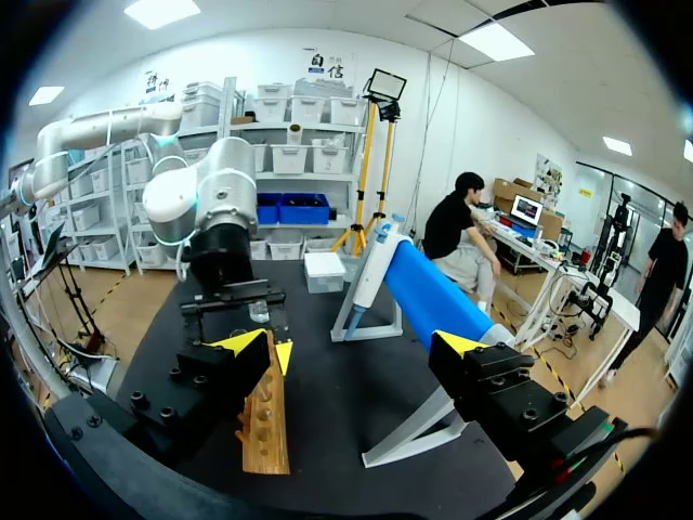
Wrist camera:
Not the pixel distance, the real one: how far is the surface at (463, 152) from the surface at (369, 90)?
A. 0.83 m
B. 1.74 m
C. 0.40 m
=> B.
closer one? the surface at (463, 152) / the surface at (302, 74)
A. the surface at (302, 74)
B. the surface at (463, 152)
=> A.
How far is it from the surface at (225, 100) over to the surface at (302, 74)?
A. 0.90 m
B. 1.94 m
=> A.
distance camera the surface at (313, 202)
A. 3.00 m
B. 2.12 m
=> B.
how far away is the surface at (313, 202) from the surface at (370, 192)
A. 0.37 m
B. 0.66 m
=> B.
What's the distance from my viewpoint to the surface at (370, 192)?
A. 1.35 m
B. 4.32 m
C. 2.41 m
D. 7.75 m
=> C.
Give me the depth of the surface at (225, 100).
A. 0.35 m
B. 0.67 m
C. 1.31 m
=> C.
